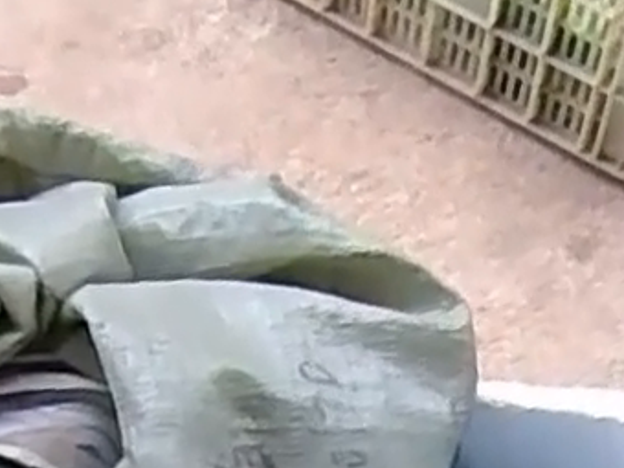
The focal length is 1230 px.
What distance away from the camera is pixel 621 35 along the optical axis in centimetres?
116.0

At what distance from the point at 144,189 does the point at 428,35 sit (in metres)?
0.462

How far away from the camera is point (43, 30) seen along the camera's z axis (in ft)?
4.598

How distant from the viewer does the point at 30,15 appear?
142.3 cm

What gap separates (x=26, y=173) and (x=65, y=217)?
0.117 metres

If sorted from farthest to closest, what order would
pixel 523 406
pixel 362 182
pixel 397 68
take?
1. pixel 397 68
2. pixel 362 182
3. pixel 523 406

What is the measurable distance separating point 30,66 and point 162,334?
2.109 ft

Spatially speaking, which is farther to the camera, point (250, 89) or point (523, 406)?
point (250, 89)

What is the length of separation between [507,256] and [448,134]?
0.175 m

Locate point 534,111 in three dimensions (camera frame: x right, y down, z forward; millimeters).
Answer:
(235, -130, 1286)

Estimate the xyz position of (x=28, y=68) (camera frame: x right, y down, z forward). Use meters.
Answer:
(-0.288, -0.172, 1.353)

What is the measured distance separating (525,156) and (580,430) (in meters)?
0.466

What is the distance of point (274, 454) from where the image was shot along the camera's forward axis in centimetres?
78.3

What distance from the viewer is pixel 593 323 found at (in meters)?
1.130

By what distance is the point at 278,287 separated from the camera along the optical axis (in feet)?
2.834

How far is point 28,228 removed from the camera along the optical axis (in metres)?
0.892

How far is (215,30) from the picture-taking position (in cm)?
144.0

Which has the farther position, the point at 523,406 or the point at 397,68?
the point at 397,68

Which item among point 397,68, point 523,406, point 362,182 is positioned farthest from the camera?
point 397,68

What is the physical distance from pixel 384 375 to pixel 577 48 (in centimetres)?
51.7

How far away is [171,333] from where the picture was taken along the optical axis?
2.611 ft

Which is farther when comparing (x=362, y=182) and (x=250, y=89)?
(x=250, y=89)

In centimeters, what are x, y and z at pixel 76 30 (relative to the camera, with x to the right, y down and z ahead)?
(-24.8, -22.0, 139.4)
